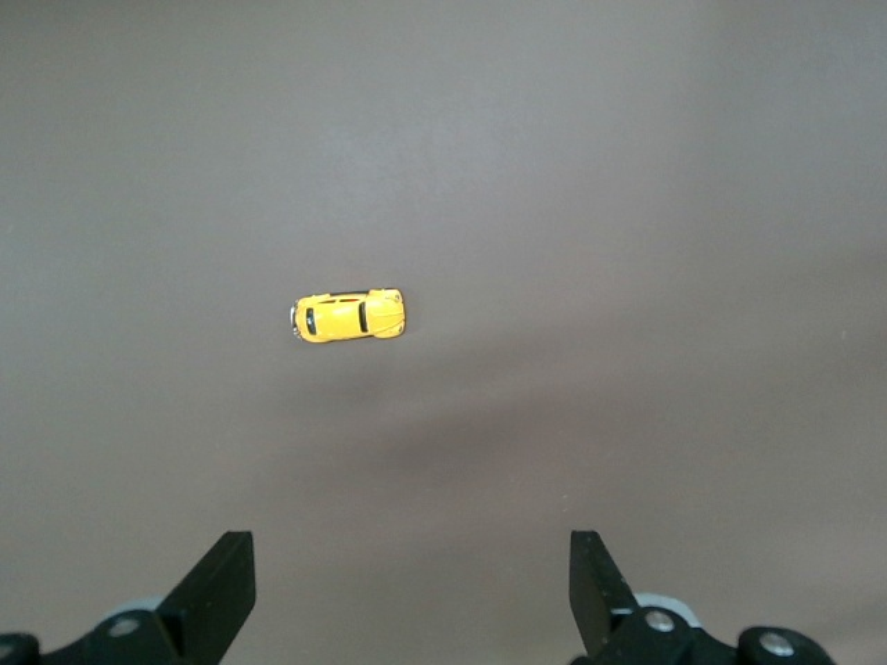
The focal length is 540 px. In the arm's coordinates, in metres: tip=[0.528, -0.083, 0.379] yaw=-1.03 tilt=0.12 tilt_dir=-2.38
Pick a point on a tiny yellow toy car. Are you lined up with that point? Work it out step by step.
Tiny yellow toy car: at (348, 316)
Going straight down, the gripper lands at: (427, 321)
Gap right in the picture: about -0.073 m
Gap up in the picture: about 0.012 m
Picture right, in the arm's axes = (cos(yaw), sin(yaw)) = (cos(-1.03), sin(-1.03)) = (0.515, -0.857)
Picture up, in the arm's axes = (-sin(yaw), cos(yaw)) = (0.857, 0.515)
Move = gap right * picture right + gap up * picture up = -0.073 * (0.515, -0.857) + 0.012 * (0.857, 0.515) = (-0.027, 0.069) m
Goal = tip + move = (0.528, -0.083) + (-0.027, 0.069) = (0.501, -0.014) m
Distance to move = sqrt((-0.027)^2 + 0.069^2) = 0.074 m
Lined up (within 0.02 m)? 0.074 >= 0.02, so no
